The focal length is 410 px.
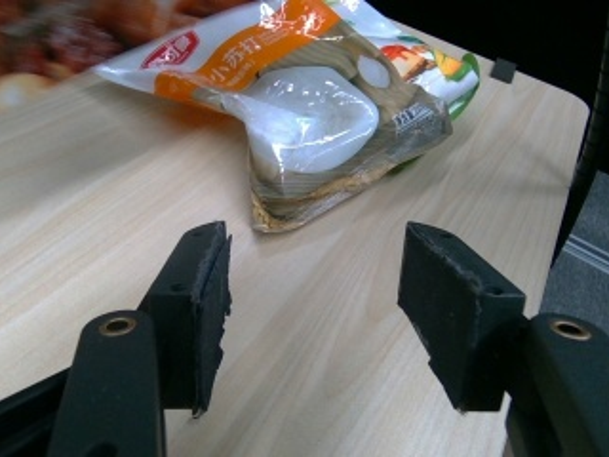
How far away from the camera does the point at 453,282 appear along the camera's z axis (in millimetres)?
83

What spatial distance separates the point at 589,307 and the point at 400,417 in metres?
1.15

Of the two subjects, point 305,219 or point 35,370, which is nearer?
point 35,370

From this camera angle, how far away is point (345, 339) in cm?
18.7

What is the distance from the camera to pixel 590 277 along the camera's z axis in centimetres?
116.0

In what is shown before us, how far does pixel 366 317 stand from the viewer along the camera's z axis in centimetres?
19.7

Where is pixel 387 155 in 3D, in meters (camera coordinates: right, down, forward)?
(0.047, -0.042, 0.240)

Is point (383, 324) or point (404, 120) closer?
point (383, 324)

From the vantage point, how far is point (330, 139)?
22.4 cm

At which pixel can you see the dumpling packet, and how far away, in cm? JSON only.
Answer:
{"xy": [316, 113], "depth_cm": 23.3}

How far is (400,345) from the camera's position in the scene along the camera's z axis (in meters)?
0.19

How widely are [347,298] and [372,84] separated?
0.14 metres

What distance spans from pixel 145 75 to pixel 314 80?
10.8 cm

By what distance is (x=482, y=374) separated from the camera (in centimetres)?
7.8

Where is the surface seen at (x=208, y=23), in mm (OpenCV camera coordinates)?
(-66, -141, 280)

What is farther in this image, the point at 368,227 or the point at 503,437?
the point at 368,227

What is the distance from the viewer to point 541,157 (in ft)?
1.05

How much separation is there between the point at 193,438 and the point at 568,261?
129.1cm
